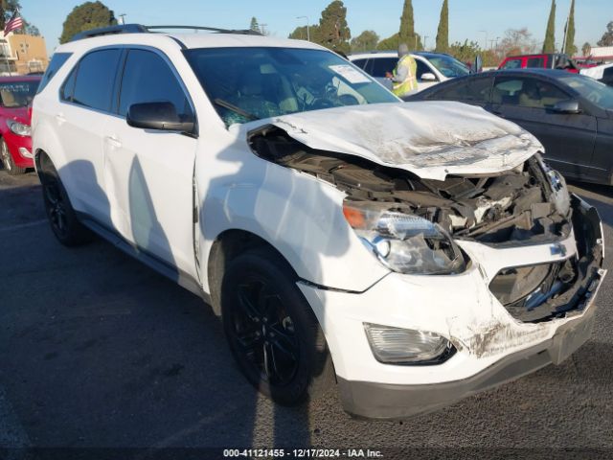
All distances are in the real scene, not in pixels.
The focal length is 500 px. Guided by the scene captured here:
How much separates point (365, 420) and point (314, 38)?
208 ft

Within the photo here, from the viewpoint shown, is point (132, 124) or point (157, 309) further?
point (157, 309)

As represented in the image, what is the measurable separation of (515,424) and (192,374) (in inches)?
69.1

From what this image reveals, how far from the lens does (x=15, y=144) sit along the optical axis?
8.18 metres

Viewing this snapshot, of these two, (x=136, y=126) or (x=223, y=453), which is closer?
(x=223, y=453)

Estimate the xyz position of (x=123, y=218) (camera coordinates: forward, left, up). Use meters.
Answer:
(3.67, 1.33, 0.08)

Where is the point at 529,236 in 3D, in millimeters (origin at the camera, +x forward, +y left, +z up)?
(2371, -1046, -29)

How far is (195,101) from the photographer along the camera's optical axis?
9.56ft

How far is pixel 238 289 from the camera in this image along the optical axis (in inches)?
103

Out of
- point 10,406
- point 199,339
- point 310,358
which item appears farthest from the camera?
point 199,339

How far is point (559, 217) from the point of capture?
259cm

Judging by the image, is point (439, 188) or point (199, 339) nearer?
point (439, 188)

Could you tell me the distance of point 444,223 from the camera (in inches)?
85.8

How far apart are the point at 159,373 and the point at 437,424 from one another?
1.58m

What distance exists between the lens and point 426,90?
7.82m

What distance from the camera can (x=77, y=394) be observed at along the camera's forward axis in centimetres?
278

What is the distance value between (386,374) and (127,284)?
9.19 feet

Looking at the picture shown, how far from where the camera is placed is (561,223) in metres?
2.54

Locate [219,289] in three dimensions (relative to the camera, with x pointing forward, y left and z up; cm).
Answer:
(281, 48, -33)

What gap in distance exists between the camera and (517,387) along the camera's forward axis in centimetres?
275

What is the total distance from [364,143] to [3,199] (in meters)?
6.60

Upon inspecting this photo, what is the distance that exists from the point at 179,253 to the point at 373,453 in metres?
1.60

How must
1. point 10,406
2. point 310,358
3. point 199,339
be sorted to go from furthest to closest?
1. point 199,339
2. point 10,406
3. point 310,358
